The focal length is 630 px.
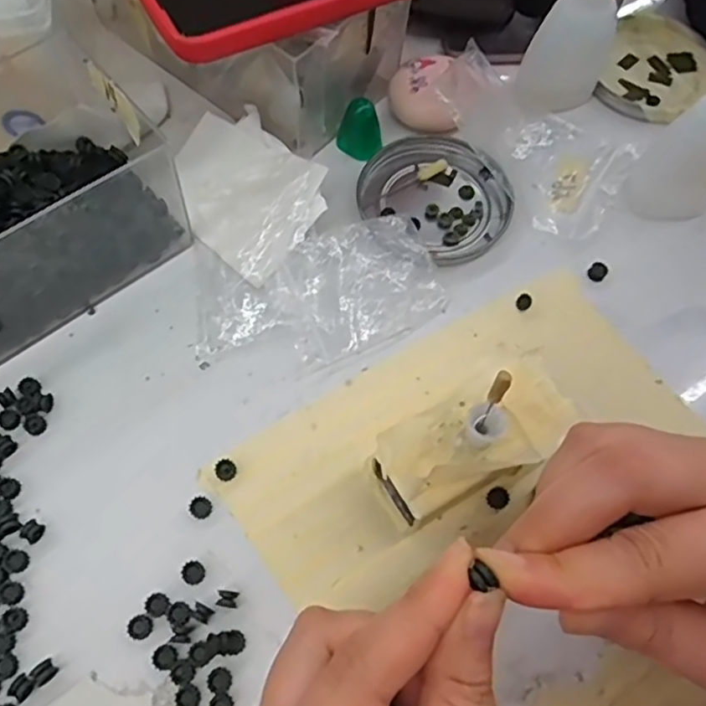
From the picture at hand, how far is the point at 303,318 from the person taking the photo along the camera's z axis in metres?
0.290

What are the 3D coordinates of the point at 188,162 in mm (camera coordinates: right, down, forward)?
(-88, -102, 330)

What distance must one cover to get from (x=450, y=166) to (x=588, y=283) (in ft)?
0.319

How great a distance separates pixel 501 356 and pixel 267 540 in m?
0.123

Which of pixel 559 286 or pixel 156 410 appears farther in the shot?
pixel 559 286

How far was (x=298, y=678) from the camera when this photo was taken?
0.561 ft

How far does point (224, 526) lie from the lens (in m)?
0.260

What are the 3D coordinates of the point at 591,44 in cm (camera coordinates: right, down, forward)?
(12.7, -16.4, 33.6)

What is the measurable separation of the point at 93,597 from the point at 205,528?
0.049 m

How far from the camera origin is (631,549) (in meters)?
0.170

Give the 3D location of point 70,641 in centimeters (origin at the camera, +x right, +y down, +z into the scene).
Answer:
(-10.8, 11.1, 23.9)

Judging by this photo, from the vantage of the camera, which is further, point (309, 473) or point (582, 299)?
point (582, 299)

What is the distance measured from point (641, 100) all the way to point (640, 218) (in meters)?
0.079

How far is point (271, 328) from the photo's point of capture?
291 mm

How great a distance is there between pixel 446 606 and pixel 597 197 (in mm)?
244

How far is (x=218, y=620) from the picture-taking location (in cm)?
24.3

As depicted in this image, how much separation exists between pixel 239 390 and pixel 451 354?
3.95 inches

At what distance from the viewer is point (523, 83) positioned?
1.172 ft

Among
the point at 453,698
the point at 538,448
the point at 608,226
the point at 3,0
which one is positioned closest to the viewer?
the point at 453,698

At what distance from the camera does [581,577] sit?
6.59 inches

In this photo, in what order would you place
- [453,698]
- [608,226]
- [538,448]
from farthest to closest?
[608,226], [538,448], [453,698]

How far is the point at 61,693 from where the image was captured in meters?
0.232

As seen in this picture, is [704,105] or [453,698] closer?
[453,698]
